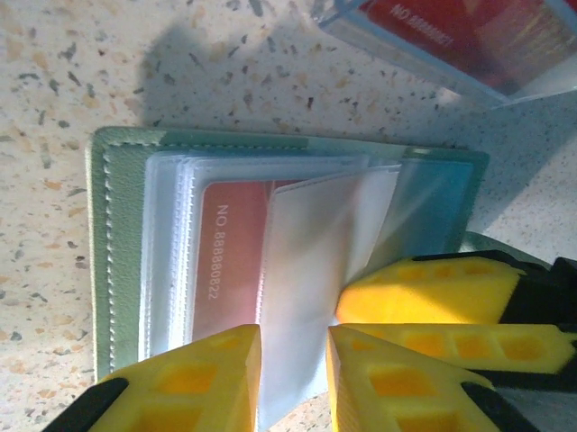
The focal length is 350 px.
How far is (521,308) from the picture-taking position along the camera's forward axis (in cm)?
12.1

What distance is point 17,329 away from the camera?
83mm

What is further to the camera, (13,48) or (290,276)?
(290,276)

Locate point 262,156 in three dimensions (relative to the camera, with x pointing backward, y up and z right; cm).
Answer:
(-9.4, 1.6, -0.7)

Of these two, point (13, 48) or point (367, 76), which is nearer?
point (13, 48)

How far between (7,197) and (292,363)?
0.101m

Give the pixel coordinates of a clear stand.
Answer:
[397, 56]

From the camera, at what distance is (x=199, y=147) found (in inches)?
3.38

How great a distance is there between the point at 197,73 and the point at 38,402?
0.096 metres

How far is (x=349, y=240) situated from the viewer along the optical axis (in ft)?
0.416

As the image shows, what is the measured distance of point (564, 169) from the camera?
0.742 ft

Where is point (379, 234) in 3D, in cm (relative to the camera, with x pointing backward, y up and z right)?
(-13.8, -0.7, 3.6)

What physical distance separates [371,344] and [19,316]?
82 mm

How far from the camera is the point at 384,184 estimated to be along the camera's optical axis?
12.8 centimetres

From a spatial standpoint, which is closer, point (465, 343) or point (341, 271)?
point (465, 343)

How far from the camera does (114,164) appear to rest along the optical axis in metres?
0.074

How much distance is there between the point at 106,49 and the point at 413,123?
0.102 m

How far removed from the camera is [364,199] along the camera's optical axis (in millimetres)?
124
